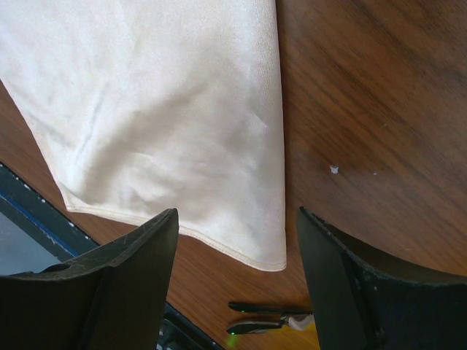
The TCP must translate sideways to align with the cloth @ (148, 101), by 2.3 in left.
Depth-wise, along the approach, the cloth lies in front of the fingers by 3.0 in.
